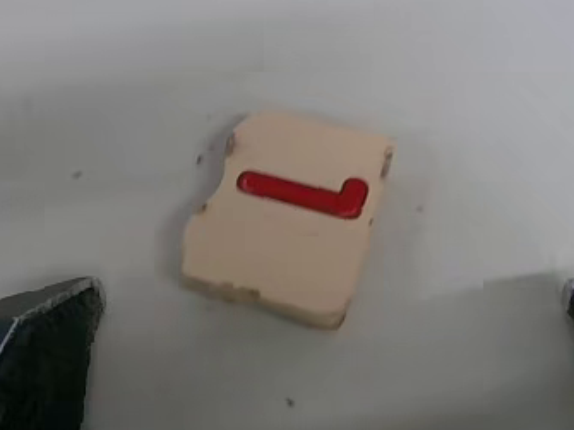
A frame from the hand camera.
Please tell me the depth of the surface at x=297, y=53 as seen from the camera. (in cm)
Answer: 13.0 centimeters
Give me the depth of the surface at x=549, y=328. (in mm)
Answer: 104 millimeters
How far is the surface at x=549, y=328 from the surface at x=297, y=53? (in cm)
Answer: 6.7 centimeters
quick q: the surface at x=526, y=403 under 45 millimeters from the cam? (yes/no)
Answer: no
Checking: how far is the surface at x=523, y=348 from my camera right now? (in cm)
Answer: 10.1 centimeters
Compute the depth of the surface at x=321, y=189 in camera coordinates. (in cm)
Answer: 11.2 centimeters
